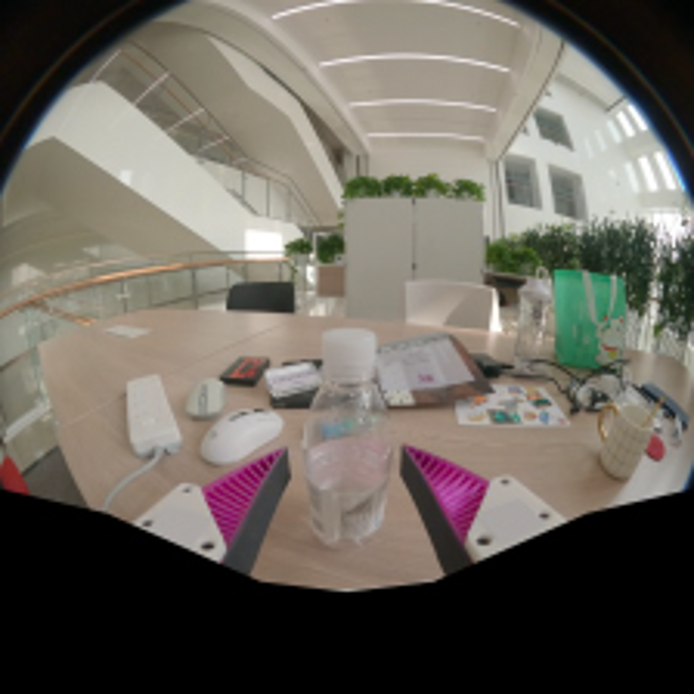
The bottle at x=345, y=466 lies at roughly 5 inches from the camera.
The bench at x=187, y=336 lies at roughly 32 inches from the camera.
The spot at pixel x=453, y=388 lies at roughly 17 inches from the camera.
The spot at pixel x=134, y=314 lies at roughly 52 inches from the camera.
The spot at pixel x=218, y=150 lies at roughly 161 inches from the camera.
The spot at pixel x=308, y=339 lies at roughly 30 inches from the camera.
